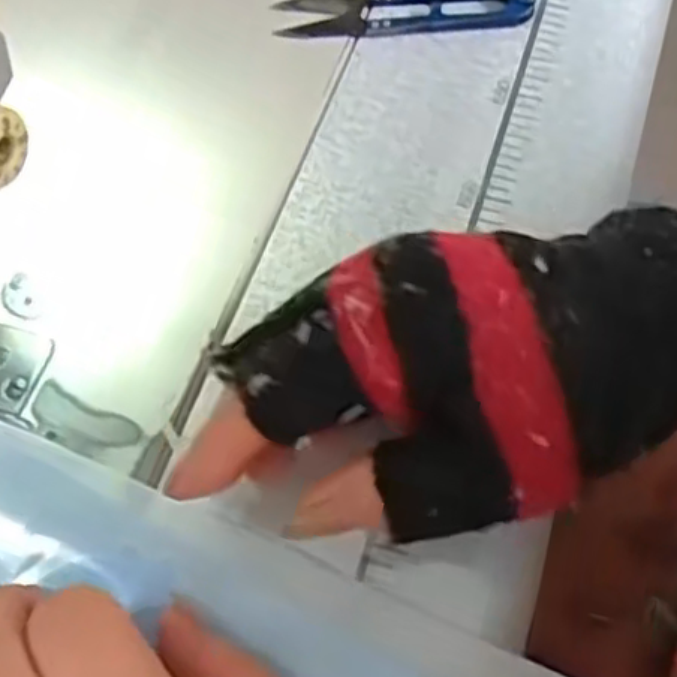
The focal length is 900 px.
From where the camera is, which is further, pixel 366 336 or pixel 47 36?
pixel 47 36

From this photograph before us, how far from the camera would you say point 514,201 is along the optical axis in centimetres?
32.6

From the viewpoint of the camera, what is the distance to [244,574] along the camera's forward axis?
269mm

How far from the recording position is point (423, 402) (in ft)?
0.72

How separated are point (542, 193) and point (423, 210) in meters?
0.04

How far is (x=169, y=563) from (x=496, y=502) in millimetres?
105

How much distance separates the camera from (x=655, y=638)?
17.37 inches

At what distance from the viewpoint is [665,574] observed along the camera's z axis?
0.45m

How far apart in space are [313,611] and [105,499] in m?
0.07

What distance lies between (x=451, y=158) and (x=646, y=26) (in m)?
0.11

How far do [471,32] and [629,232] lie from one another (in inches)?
6.04

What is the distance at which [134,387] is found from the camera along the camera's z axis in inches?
12.14

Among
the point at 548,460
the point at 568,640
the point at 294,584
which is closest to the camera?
the point at 548,460

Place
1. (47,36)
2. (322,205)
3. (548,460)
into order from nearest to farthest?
(548,460) < (322,205) < (47,36)

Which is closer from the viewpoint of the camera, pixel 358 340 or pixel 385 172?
pixel 358 340

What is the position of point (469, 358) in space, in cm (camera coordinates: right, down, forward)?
(3.1, 0.5, 21.4)

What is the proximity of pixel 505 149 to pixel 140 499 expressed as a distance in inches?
7.06

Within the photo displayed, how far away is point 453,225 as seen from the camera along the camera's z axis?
326 mm

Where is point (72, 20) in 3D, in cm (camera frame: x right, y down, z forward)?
(-12.0, -14.5, 40.8)

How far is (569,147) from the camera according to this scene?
0.34 meters

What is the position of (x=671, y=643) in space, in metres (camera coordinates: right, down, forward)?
(0.160, 0.146, 0.438)

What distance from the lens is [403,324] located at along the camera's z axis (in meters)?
0.22

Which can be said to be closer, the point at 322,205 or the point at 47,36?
the point at 322,205
